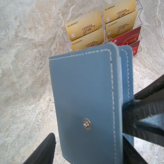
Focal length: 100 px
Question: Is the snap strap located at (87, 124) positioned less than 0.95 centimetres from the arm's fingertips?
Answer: Nope

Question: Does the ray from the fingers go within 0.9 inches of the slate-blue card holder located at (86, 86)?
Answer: Nope

